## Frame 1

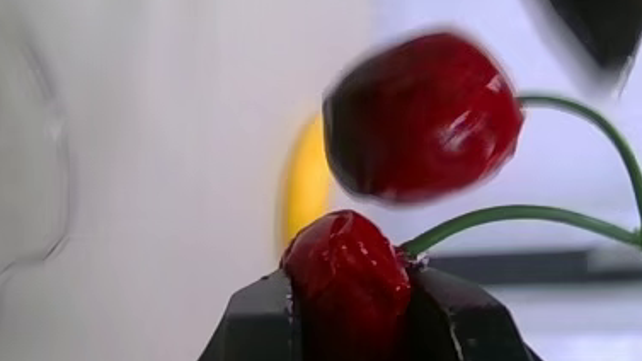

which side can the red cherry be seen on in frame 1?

Right.

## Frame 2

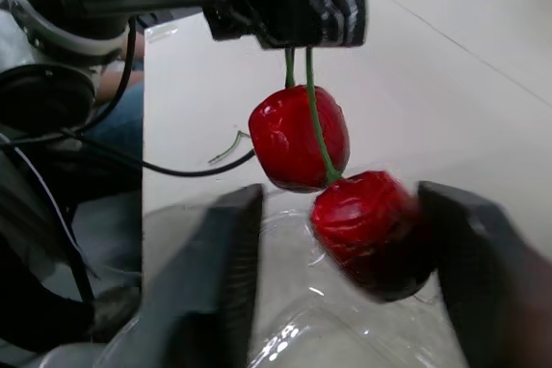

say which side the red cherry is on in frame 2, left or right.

Right.

